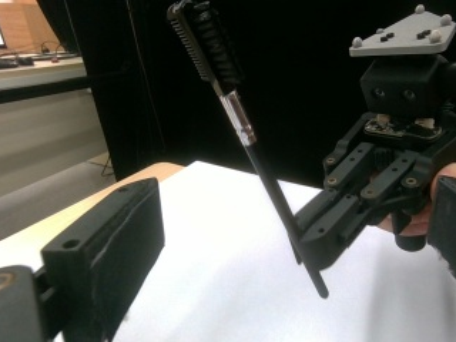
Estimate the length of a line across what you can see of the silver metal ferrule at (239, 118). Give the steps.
Actual span ~ 1.9 cm
Opposite edges: (227, 94), (252, 143)
Apparent span = sqrt((252 - 227)**2 + (143 - 94)**2) = 55 px
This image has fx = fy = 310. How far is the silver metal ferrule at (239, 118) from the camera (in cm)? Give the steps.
Distance = focal length * actual span / apparent span = 310 * 1.9 / 55 = 10.7 cm
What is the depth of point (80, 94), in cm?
149.1
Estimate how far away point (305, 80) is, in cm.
105.7
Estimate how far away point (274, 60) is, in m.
1.075
